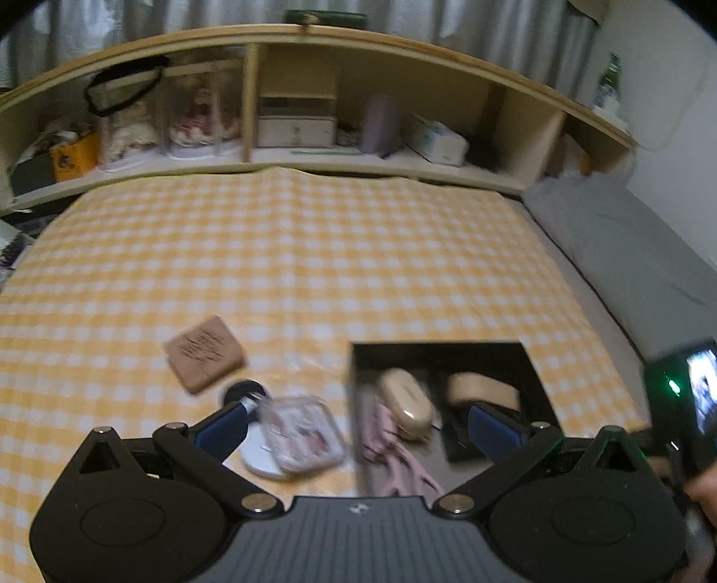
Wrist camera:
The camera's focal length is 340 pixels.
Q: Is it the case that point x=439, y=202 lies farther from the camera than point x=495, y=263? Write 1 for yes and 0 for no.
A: 1
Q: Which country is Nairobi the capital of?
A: Nairobi is the capital of Kenya.
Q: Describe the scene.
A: A bed with a yellow and white checkered cover has a few small objects on it, including a brown block with markings and an open dark box holding several items. Behind it is a wooden shelf with boxes and clear cases, and a grey pillow lies to the right. The black gripper is visible at the bottom of the view.
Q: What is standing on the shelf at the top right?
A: It is a green glass bottle with a pale label.
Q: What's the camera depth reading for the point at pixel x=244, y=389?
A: Approx. 311 mm.
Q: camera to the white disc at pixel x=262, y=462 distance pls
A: Approx. 268 mm.
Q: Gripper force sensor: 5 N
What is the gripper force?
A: The gripper force reads 5 N.
